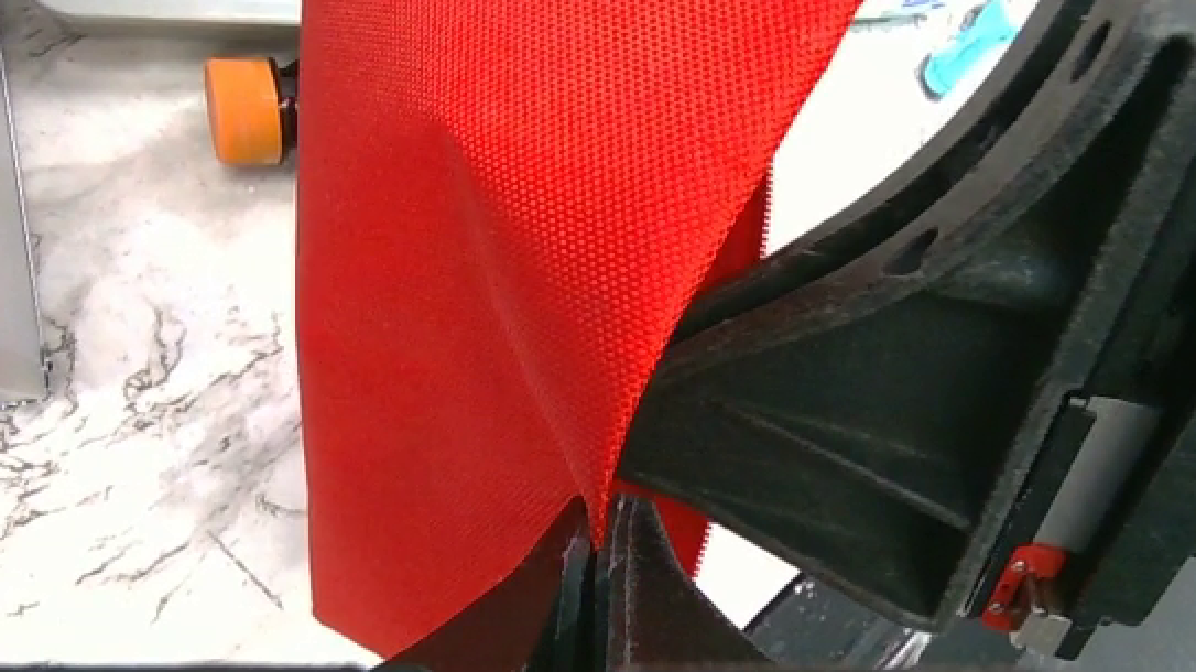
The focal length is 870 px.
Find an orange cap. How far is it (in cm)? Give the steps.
Position in the image: (238, 87)
Edges: (237, 60), (249, 163)
Apparent size = √((249 - 237)² + (163 - 60)²) = 104 px
Actual size ≈ 2.7 cm
Distance from the camera = focal length × actual size / apparent size = 870 × 2.7 / 104 = 22.6 cm
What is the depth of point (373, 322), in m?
0.165
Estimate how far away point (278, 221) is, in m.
0.270
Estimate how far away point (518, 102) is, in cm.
12.5
